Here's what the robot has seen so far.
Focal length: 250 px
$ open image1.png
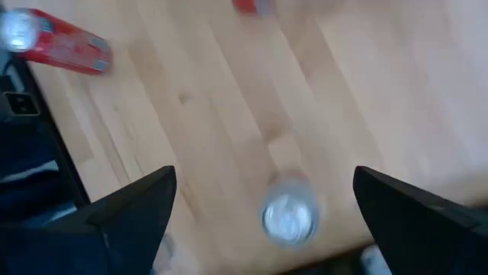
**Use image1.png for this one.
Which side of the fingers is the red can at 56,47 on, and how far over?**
10.0 in to the left

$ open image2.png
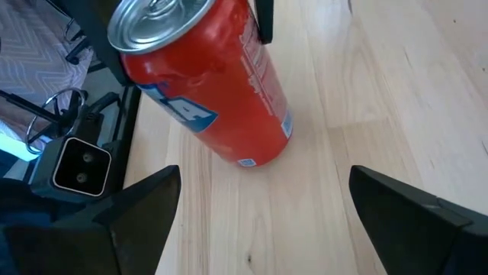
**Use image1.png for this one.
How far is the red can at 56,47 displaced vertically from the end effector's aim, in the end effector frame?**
2.1 in up

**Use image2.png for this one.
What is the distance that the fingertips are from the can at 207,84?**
1.9 in

